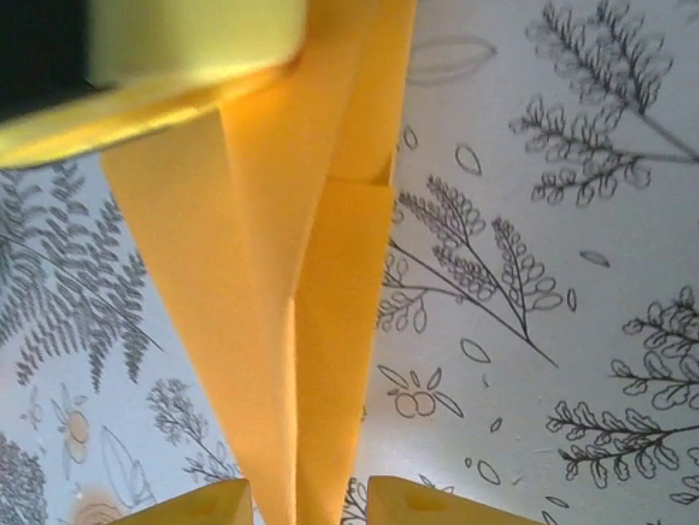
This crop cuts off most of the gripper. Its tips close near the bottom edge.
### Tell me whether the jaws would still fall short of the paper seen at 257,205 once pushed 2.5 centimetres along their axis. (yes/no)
yes

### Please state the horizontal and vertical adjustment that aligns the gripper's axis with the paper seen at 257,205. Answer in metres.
0.010 to the left, 0.041 up

